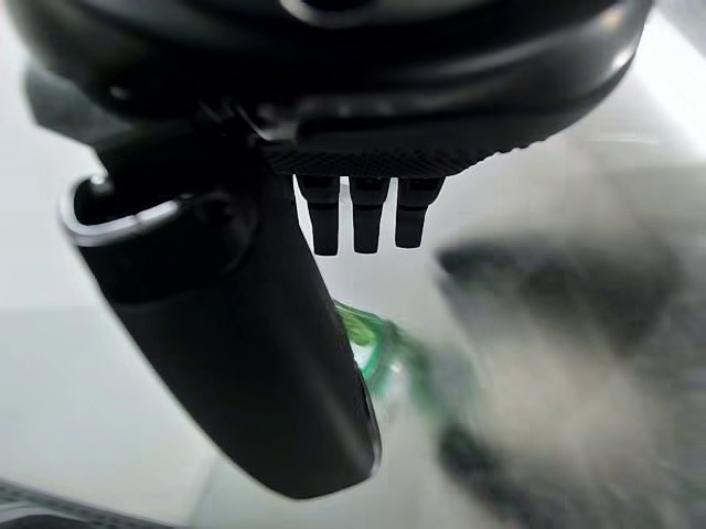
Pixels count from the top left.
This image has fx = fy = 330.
Input: Camera-to-spot at pixel [178, 198] range (cm)?
Output: 6.0 centimeters
Input: what depth is the spot at pixel [395, 140] at
(Unit: cm)
Output: 6.3 centimeters
Input: Give the range difference of the spot at pixel [325, 475] relative to the spot at pixel [460, 126]. (Unit: cm)
Output: 4.1 centimeters
Input: How far from the camera would you say the spot at pixel [264, 146] is (cm)?
Output: 6.3 centimeters
